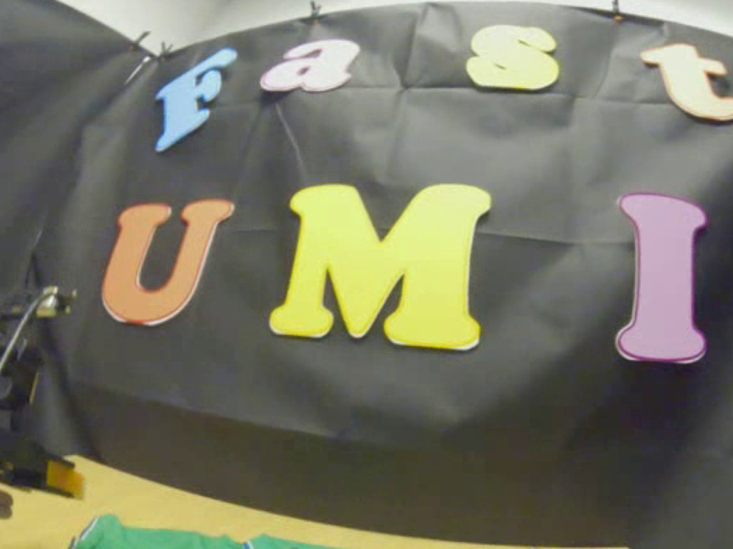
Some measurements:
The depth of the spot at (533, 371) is 59.9cm.
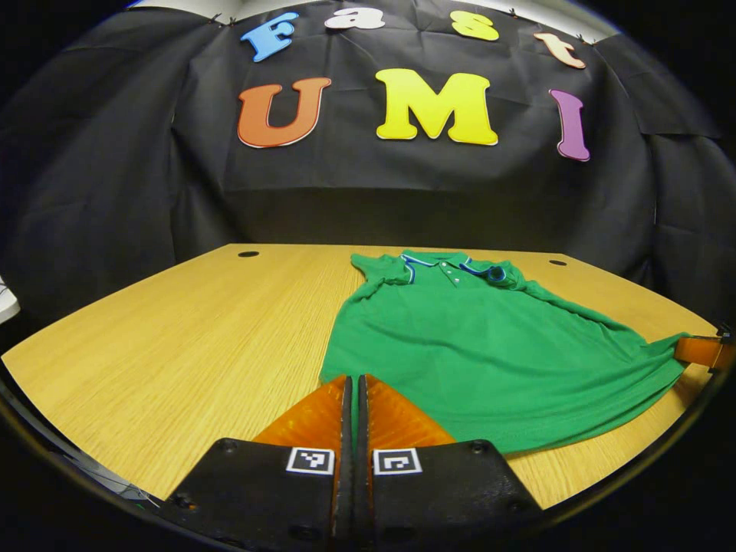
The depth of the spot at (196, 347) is 20.0cm.
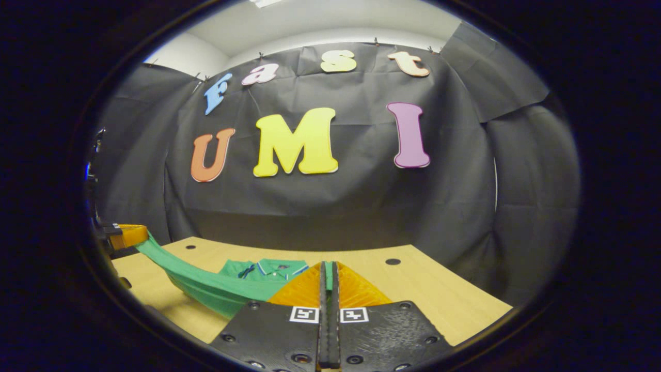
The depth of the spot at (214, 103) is 68.4cm.
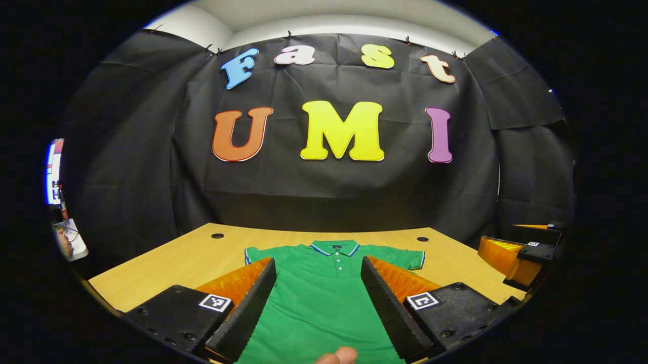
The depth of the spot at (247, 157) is 63.1cm.
